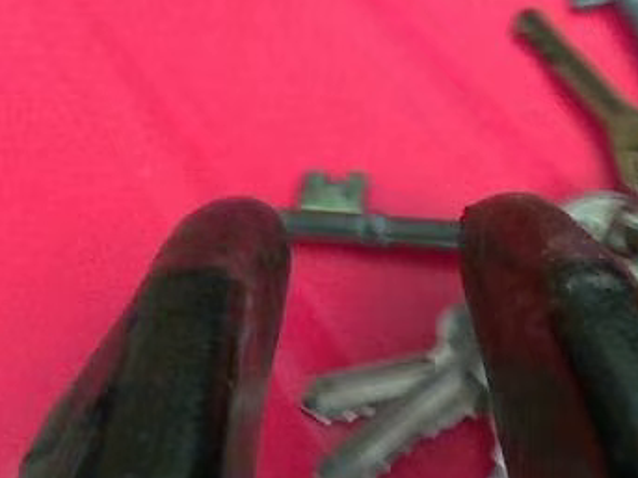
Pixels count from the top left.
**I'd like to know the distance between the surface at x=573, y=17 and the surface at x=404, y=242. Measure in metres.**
around 0.058 metres

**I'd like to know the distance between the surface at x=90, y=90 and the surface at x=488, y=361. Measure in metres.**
around 0.096 metres

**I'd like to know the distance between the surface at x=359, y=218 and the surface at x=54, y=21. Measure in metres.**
around 0.075 metres

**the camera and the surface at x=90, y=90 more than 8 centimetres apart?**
yes

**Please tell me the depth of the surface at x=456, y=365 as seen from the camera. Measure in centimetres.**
around 11.3 centimetres

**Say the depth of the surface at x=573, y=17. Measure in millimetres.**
around 141 millimetres

